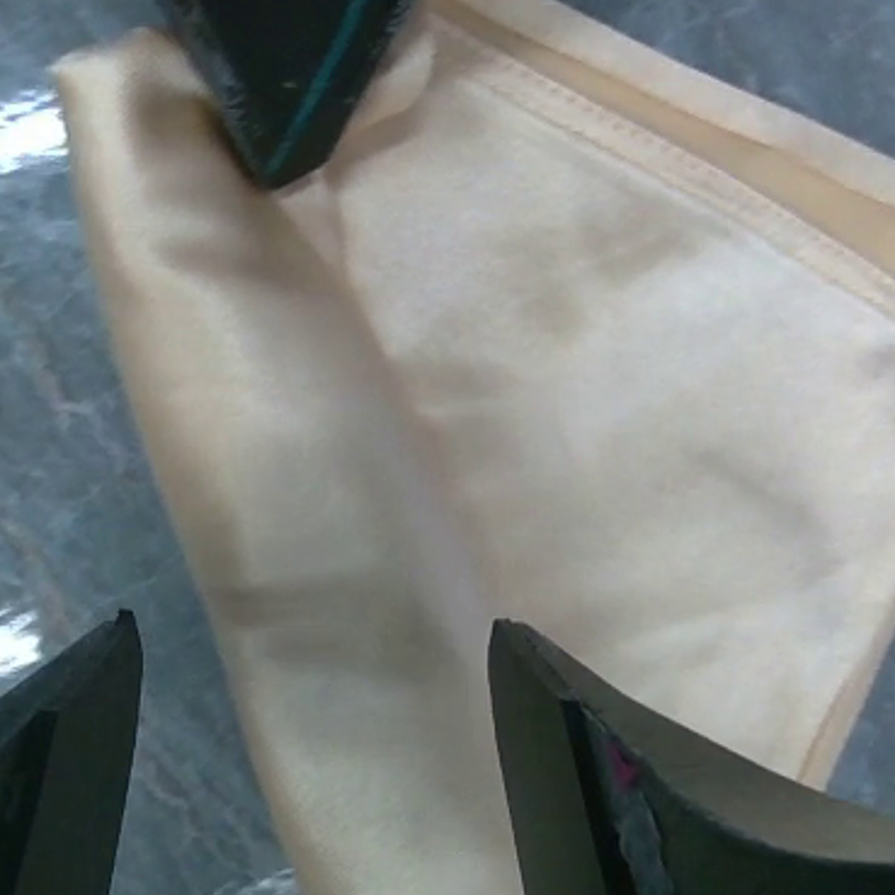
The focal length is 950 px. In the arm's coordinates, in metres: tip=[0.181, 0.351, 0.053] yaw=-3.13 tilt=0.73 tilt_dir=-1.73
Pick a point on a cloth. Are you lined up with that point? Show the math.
Cloth: at (607, 357)
Spot straight below the gripper: (298, 615)
Error right in the picture ≈ 0.066 m
Error up in the picture ≈ 0.044 m
Picture right, in the arm's axes = (cos(yaw), sin(yaw)) = (cos(-3.13), sin(-3.13)) = (-1.000, -0.012)
Picture up, in the arm's axes = (-sin(yaw), cos(yaw)) = (0.012, -1.000)
Move = error right · picture right + error up · picture up = 0.066 · (-1.000, -0.012) + 0.044 · (0.012, -1.000) = (-0.065, -0.045) m
New position = tip + move = (0.181, 0.351) + (-0.065, -0.045) = (0.116, 0.306) m
Distance to move = √((-0.065)² + (-0.045)²) = 0.079 m
Lined up (within 0.02 m)? 0.079 ≥ 0.02, so no
